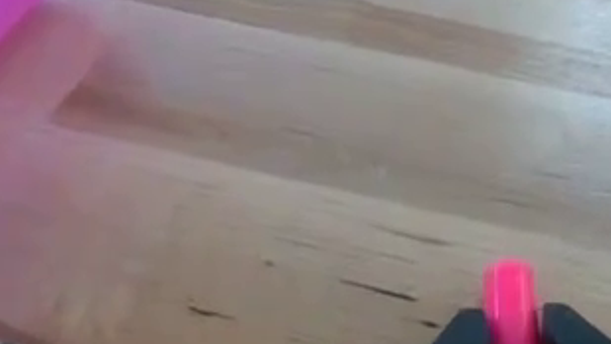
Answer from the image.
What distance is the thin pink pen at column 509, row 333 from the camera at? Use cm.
~9 centimeters
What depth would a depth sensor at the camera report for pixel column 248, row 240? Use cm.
~12 centimeters
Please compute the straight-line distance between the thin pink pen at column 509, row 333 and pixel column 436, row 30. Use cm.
~8 centimeters
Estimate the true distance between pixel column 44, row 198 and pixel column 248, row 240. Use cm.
~4 centimeters
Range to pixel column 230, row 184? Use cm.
~12 centimeters
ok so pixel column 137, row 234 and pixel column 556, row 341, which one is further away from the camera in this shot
Pixel column 137, row 234
